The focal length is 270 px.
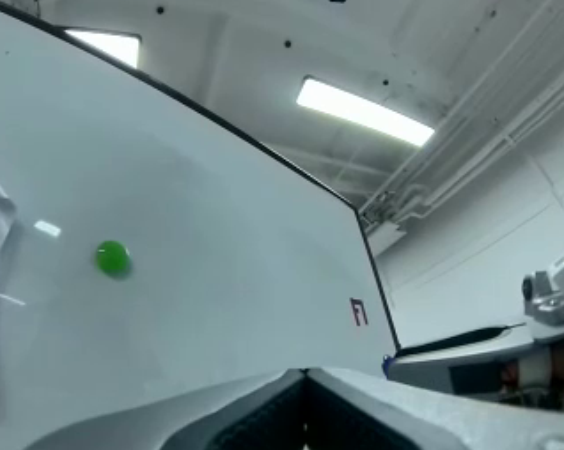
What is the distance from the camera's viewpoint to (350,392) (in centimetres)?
7.9

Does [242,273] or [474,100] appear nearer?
[242,273]

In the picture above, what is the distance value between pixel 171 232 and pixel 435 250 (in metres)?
3.538

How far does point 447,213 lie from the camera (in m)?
3.035

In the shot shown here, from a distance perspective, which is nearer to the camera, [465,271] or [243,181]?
[243,181]

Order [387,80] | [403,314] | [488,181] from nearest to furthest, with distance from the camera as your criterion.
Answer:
[387,80], [488,181], [403,314]

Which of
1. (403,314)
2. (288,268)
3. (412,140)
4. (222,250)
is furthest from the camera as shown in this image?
(403,314)

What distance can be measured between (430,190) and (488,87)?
1347mm

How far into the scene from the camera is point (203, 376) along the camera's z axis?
233 millimetres

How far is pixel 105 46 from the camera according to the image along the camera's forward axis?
1.145 meters

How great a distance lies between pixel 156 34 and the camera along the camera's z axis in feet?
5.843

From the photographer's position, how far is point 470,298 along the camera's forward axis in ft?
8.578

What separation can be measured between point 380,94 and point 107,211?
9.037 ft

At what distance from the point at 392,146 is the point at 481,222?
4.505 feet

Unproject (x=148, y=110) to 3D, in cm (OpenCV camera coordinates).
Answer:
(-19.6, -16.8, 35.7)

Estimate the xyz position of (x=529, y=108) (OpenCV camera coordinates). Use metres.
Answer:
(2.339, -1.150, 1.866)

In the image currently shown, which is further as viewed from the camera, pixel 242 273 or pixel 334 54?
pixel 334 54

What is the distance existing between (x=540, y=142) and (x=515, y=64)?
899 mm

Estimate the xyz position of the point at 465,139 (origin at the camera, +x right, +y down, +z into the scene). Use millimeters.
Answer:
(2038, -989, 2556)

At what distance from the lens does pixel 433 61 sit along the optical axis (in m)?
2.091

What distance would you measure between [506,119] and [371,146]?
1.526m

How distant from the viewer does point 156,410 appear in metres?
0.066

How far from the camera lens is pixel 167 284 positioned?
260 millimetres
